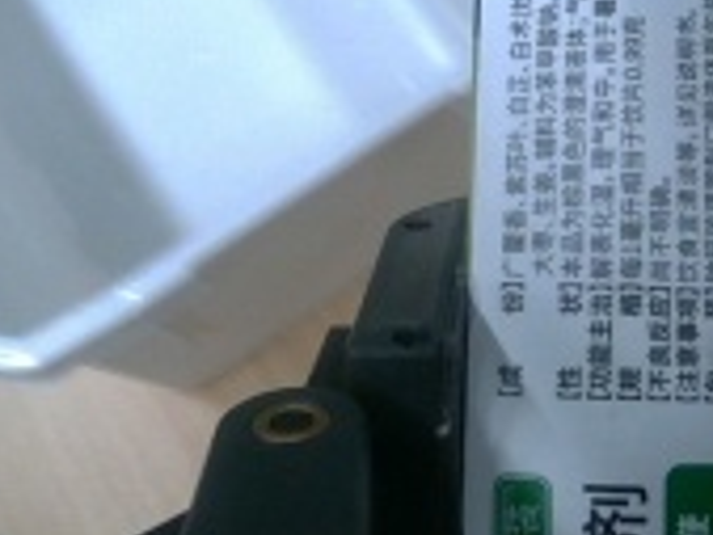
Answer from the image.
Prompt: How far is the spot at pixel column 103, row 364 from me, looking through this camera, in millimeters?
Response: It's about 241 millimeters away.

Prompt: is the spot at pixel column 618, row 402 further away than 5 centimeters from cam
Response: Yes.

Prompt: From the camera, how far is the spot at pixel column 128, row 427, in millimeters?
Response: 332 millimeters, roughly.

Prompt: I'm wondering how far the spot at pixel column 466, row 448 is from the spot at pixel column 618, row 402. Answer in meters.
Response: Best guess: 0.014 meters.

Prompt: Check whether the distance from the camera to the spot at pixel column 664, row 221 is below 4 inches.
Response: Yes.

